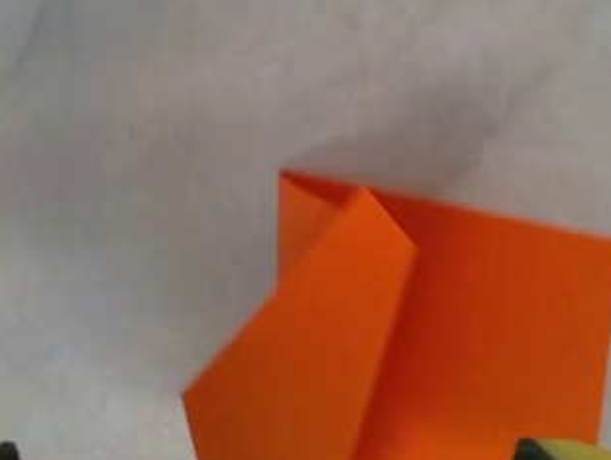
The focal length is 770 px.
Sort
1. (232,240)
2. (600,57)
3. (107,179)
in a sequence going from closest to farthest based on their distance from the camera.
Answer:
(600,57)
(232,240)
(107,179)

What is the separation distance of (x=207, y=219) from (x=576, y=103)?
0.420 ft

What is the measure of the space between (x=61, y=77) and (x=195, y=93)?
8.4 cm

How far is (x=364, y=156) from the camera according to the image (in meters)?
0.20

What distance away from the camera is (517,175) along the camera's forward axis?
0.17 m

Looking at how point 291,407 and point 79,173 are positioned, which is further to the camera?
point 79,173

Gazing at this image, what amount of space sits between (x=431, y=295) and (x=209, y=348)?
0.315 ft

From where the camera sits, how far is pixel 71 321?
328 mm

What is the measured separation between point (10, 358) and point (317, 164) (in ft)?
0.78

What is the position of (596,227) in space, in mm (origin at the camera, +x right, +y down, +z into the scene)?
(60, -1, 164)

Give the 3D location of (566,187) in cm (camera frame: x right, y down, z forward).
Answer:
(5.5, -0.9, 16.7)

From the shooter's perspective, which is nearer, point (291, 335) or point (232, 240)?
point (291, 335)

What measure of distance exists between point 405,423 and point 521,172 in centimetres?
7.6

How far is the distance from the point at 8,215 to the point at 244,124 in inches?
6.78

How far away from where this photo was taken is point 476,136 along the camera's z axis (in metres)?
0.18

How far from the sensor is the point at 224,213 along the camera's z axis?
24.5 cm

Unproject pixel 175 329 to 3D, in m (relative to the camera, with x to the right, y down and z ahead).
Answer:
(-0.046, 0.035, 0.274)

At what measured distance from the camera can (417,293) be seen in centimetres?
19.8

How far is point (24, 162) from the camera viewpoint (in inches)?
13.08

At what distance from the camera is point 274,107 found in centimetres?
22.1

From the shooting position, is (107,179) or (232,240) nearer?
(232,240)

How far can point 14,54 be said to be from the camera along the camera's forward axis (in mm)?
322

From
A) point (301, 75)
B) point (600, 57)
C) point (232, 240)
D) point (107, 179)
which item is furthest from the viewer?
point (107, 179)
